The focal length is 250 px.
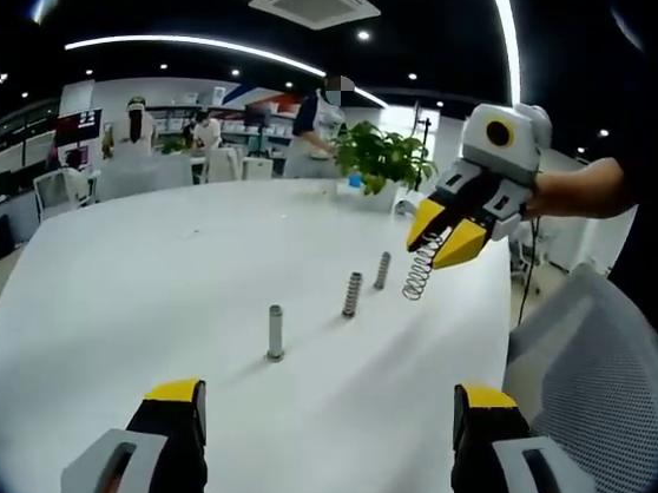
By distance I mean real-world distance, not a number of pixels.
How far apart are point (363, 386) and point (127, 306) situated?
29.5 centimetres

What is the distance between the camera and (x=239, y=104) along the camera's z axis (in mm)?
4364

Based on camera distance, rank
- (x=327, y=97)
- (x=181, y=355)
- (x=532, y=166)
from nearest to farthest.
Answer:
(x=532, y=166) < (x=181, y=355) < (x=327, y=97)

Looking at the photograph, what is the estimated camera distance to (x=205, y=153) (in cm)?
253.2

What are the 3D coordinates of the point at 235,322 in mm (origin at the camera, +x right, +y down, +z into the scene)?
(-105, 82, 254)

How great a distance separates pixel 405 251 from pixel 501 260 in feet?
1.191

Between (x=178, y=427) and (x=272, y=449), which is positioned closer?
(x=178, y=427)

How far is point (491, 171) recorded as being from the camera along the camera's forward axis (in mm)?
198

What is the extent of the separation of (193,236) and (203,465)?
0.474 meters

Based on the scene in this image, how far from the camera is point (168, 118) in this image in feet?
11.722

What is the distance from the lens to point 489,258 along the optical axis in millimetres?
610

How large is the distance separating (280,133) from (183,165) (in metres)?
4.116

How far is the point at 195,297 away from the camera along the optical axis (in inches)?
11.05

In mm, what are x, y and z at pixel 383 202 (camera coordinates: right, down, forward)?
(201, -165, 897)

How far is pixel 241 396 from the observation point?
0.168 meters

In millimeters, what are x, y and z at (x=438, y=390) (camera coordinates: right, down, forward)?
(106, 138, 195)

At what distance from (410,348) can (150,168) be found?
122.7 cm

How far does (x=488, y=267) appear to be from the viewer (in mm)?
543

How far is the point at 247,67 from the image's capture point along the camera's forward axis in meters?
4.013

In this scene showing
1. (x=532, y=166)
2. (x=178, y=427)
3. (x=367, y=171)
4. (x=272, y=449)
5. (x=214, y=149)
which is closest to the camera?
(x=178, y=427)

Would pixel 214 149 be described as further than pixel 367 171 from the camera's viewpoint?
Yes

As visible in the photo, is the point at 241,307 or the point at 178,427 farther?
the point at 241,307

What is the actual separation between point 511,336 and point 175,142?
393.0 centimetres
